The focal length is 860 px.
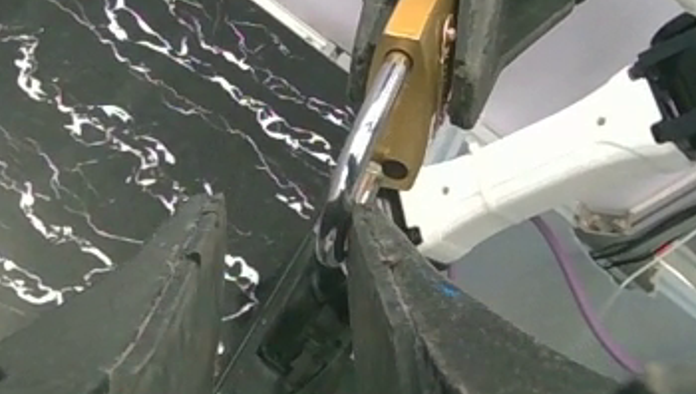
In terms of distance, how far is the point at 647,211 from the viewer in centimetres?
91.6

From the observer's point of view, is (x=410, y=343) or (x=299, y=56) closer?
(x=410, y=343)

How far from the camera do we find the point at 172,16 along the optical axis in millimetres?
817

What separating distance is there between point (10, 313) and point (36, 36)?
0.252 metres

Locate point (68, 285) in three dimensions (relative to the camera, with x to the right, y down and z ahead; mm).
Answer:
(-213, 67, 650)

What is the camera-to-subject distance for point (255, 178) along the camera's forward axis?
78.1cm

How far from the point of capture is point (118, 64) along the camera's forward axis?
2.496ft

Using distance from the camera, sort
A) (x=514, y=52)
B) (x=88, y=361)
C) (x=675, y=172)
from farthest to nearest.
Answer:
(x=675, y=172) → (x=514, y=52) → (x=88, y=361)

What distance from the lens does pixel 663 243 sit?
0.924 m

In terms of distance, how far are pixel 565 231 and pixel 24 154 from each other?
0.560m

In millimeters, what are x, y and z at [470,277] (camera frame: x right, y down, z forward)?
(116, 76, 850)

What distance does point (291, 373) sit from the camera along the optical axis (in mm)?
707

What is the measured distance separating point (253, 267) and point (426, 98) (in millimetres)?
586

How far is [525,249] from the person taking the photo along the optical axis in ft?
2.968

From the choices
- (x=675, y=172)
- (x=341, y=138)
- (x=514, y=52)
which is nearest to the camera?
(x=514, y=52)

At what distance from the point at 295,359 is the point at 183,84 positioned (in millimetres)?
270

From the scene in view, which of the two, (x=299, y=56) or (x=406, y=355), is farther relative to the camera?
(x=299, y=56)

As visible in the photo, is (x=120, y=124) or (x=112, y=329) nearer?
(x=112, y=329)

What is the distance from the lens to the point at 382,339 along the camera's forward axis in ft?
0.307

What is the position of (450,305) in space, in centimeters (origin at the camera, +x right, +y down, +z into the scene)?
(1.1, 1.2, 9.8)

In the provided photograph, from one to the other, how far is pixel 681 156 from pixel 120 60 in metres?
0.477

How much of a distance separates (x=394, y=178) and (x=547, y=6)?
0.073 m

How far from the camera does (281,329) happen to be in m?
0.718
